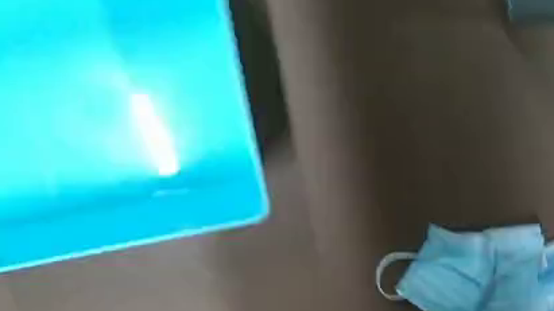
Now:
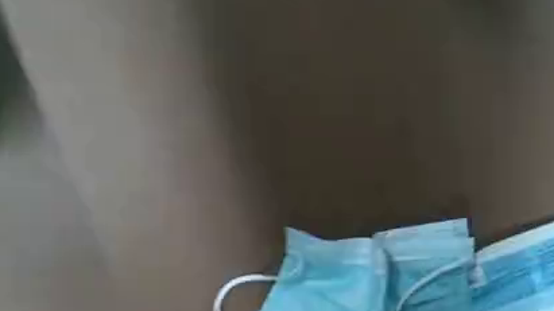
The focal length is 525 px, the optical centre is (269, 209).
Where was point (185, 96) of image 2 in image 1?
[380, 142]
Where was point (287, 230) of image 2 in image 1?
[429, 224]
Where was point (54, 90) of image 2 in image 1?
[306, 135]
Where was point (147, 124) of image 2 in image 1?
[356, 157]
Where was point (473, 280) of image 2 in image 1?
[541, 263]
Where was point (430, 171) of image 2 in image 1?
[518, 195]
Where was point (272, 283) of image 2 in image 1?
[412, 260]
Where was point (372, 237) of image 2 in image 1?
[482, 232]
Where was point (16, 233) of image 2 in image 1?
[265, 218]
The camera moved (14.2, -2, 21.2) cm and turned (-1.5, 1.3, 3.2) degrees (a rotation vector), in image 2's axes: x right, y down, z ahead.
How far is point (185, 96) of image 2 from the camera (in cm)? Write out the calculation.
In image 1: (380, 142)
Lens distortion: small
Corrected for the turn = (380, 142) rotated by (1.5, -1.3, -3.2) degrees = (364, 123)
Parallax in x = 364 - 185 = 179 px
Pixels from centre = 364 - 269 = 95 px
Depth = (focal length × move right - pixels from centre × move ahead) / parallax = (525 × 14.2 - 95 × 21.2) / 179 = (7455 - 2014) / 179 = 5441 / 179 = 30.4 cm
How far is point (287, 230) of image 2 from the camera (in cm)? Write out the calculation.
In image 1: (429, 224)
Lens distortion: small
Corrected for the turn = (429, 224) rotated by (1.5, -1.3, -3.2) degrees = (416, 202)
Parallax in x = 416 - 287 = 129 px
Pixels from centre = 416 - 269 = 147 px
Depth = (focal length × move right - pixels from centre × move ahead) / parallax = (525 × 14.2 - 147 × 21.2) / 129 = (7455 - 3116.4) / 129 = 4338.6 / 129 = 33.6 cm
